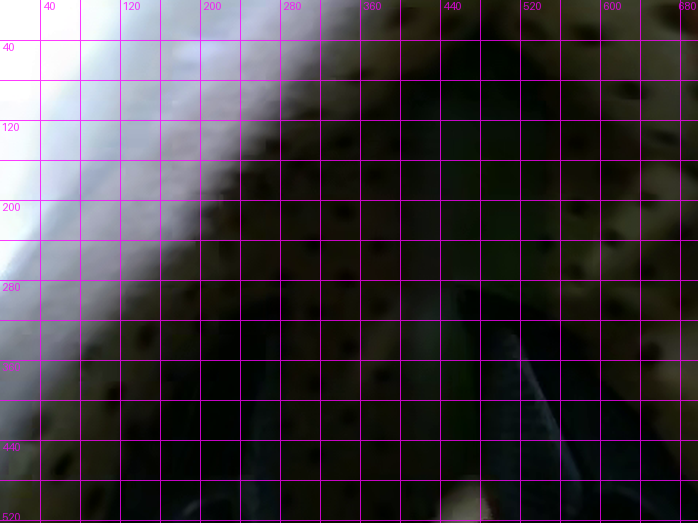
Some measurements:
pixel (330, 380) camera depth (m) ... 0.095
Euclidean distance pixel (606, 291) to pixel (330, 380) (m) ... 0.046
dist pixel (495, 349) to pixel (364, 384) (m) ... 0.026
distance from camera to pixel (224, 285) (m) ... 0.076
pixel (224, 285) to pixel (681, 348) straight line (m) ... 0.062
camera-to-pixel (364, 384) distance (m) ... 0.095
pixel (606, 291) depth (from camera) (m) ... 0.087
